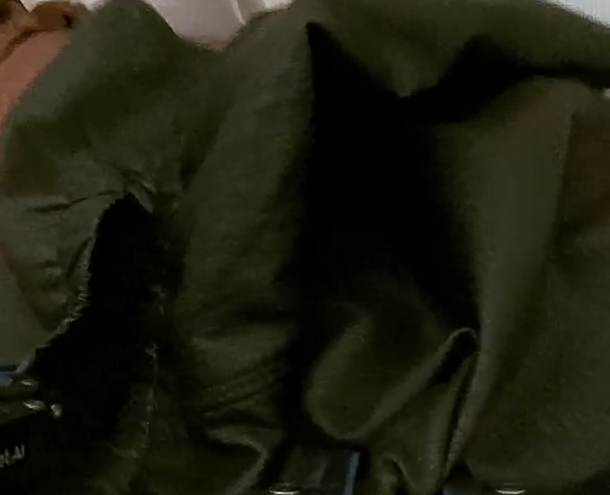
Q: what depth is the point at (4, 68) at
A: 473 mm.
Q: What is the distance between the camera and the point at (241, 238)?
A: 160 mm.
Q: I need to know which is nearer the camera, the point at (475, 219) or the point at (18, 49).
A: The point at (475, 219).
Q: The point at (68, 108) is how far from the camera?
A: 272 mm.
